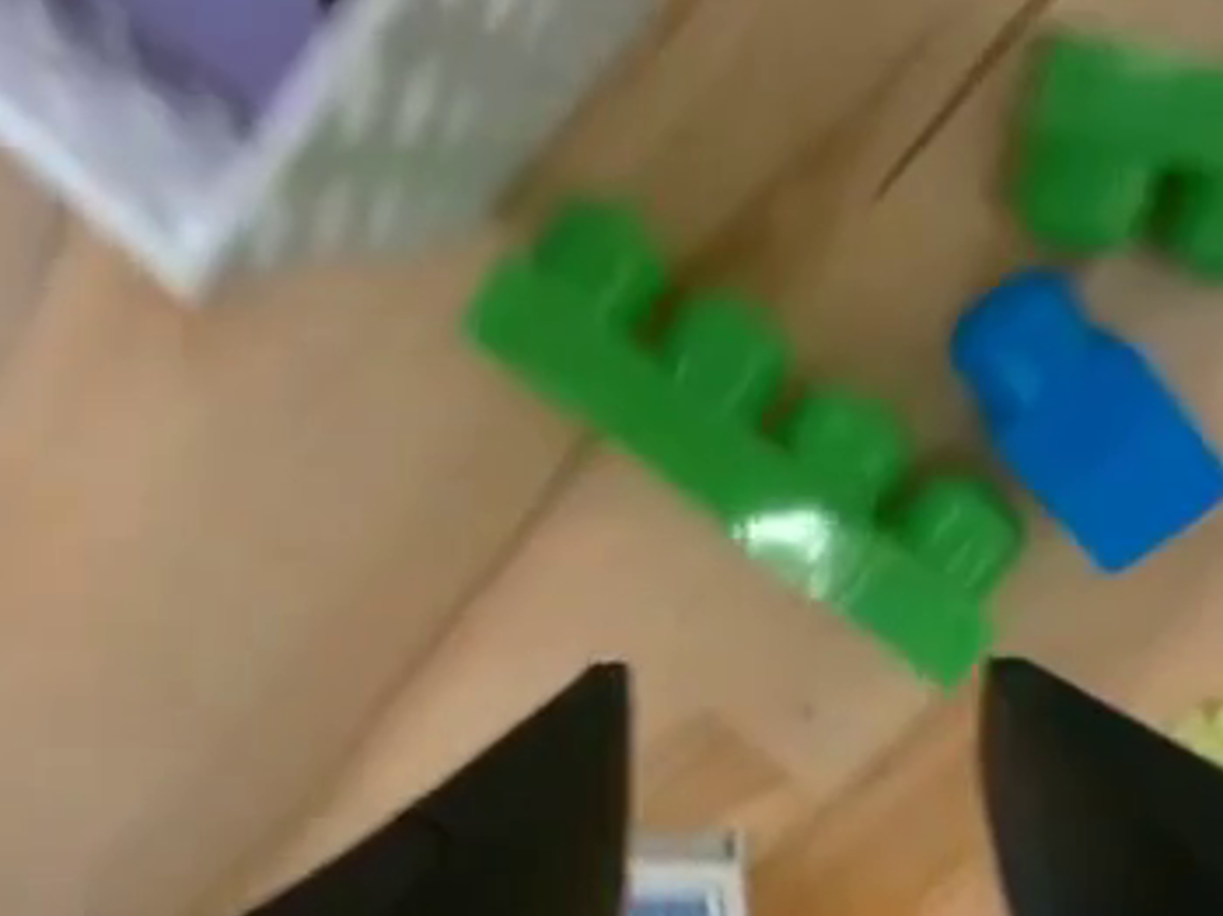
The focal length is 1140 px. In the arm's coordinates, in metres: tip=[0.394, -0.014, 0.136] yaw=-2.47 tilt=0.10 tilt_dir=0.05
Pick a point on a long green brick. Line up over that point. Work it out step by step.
Long green brick: pixel (742, 445)
Spot straight below the gripper: (812, 423)
Error right in the picture ≈ -0.014 m
Error up in the picture ≈ -0.003 m
Picture right, in the arm's axes = (cos(yaw), sin(yaw)) = (cos(-2.47), sin(-2.47)) = (-0.783, -0.622)
Picture up, in the arm's axes = (-sin(yaw), cos(yaw)) = (0.622, -0.783)
Move = error right · picture right + error up · picture up = -0.014 · (-0.783, -0.622) + (-0.003) · (0.622, -0.783) = (0.009, 0.011) m
Goal = tip + move = (0.394, -0.014) + (0.009, 0.011) = (0.403, -0.003) m
Length of the move = √(0.009² + 0.011²) = 0.014 m
Lined up before the move (within 0.02 m)? 0.014 < 0.02, so yes
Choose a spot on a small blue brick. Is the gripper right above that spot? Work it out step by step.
Small blue brick: pixel (1091, 424)
Spot straight below the gripper: (812, 423)
Error right in the picture ≈ 0.054 m
Error up in the picture ≈ 0.002 m
Picture right, in the arm's axes = (cos(yaw), sin(yaw)) = (cos(-2.47), sin(-2.47)) = (-0.783, -0.622)
Picture up, in the arm's axes = (-sin(yaw), cos(yaw)) = (0.622, -0.783)
Move = error right · picture right + error up · picture up = 0.054 · (-0.783, -0.622) + 0.002 · (0.622, -0.783) = (-0.041, -0.035) m
Goal = tip + move = (0.394, -0.014) + (-0.041, -0.035) = (0.353, -0.049) m
Length of the move = √((-0.041)² + (-0.035)²) = 0.054 m
Lined up (within 0.02 m)? 0.054 ≥ 0.02, so no
